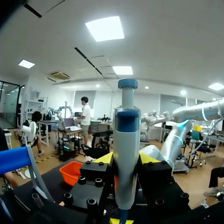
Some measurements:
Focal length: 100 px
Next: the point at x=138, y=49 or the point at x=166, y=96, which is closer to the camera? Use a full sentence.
Looking at the point at x=138, y=49 and the point at x=166, y=96, what sits nearer the lens is the point at x=138, y=49.
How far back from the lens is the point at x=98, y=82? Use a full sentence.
The camera's distance to the point at x=98, y=82 comes out to 4.24 m.
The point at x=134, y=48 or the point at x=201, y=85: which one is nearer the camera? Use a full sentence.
Depth-wise, of the point at x=134, y=48 and the point at x=201, y=85, the nearer is the point at x=134, y=48.
